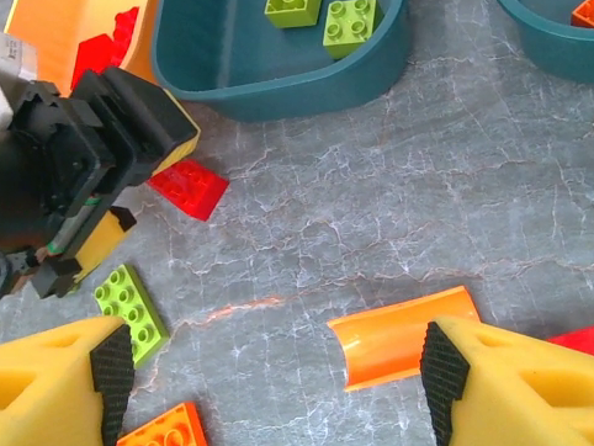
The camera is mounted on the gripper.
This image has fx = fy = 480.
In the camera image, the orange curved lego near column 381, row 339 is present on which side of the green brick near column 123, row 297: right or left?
right

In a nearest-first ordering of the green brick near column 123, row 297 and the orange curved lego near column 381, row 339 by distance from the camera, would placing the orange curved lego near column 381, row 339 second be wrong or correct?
wrong

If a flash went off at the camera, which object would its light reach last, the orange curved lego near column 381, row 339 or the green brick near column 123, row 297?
the green brick

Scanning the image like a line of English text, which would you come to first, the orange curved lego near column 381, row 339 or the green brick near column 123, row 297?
the green brick

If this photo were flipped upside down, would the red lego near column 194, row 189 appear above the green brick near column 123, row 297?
no

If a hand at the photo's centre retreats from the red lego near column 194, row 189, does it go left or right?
right

